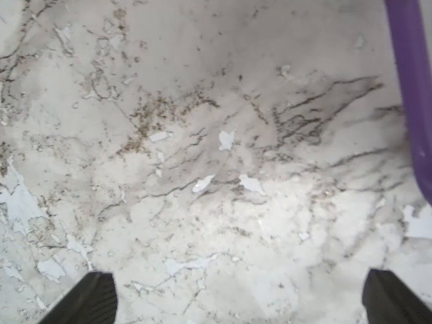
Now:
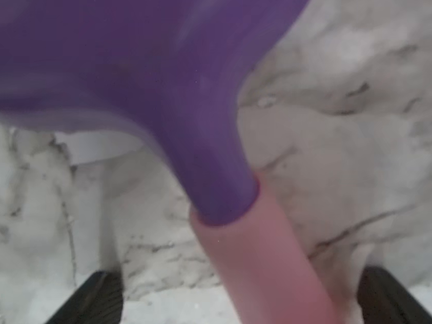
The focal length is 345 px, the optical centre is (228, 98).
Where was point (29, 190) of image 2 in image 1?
[366, 244]
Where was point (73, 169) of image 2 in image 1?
[405, 239]
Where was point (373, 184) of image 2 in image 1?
out of view
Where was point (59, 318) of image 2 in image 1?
on the gripper
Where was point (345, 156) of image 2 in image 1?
out of view
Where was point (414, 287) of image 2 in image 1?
out of view
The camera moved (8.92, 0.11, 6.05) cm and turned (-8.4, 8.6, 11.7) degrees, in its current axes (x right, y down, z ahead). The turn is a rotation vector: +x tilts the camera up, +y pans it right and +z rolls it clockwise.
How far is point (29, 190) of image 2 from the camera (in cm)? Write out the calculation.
Same point in image 1: (366, 244)
Lens distortion: small, but non-square pixels can throw off triangulation
Estimated depth ≈ 8.5 cm
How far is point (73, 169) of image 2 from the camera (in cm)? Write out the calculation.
Same point in image 1: (405, 239)
Lens distortion: small, but non-square pixels can throw off triangulation
Estimated depth ≈ 8.2 cm
